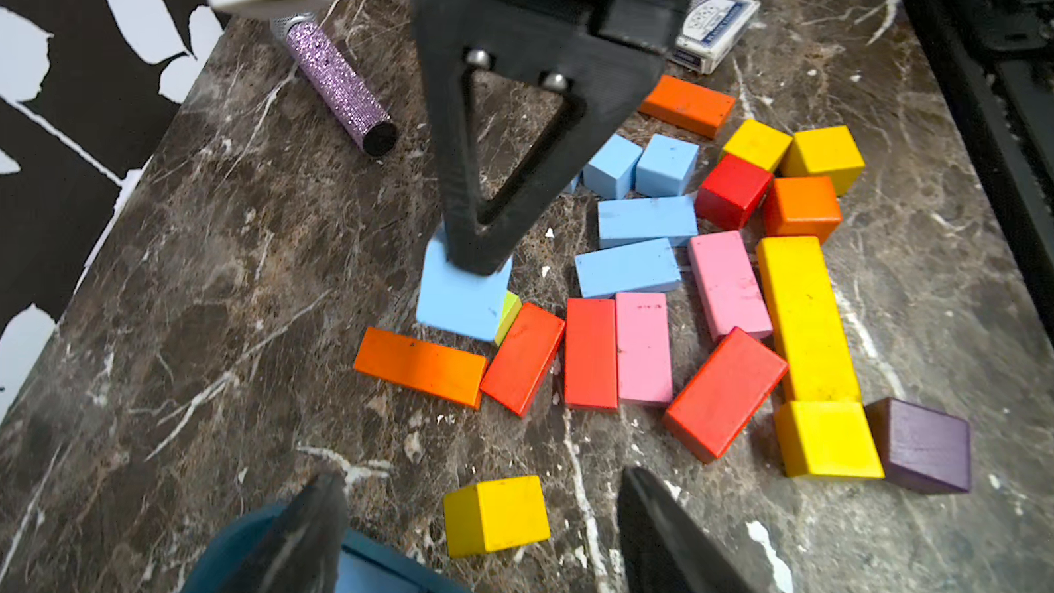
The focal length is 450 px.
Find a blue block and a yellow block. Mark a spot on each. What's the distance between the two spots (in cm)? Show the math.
Blue block: at (637, 266), depth ≈ 28.2 cm
Yellow block: at (495, 513), depth ≈ 23.1 cm
Difference across the image ≈ 14.8 cm
Depth difference = 28.2 - 23.1 = 5.1 cm
Total distance = sqrt(difference across the image^2 + depth difference^2) = sqrt(14.8^2 + 5.1^2) = 15.7 cm
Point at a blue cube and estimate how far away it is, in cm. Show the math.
Position in the image: (667, 164)
Edges: (639, 161), (691, 176)
Span in pixels = sqrt((691 - 639)^2 + (176 - 161)^2) = 54 px
True span ≈ 3.3 cm
Distance = focal length * true span / span in pixels = 450 * 3.3 / 54 = 27.5 cm
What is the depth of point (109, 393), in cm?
36.1
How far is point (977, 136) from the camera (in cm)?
28.4
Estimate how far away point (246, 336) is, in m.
0.353
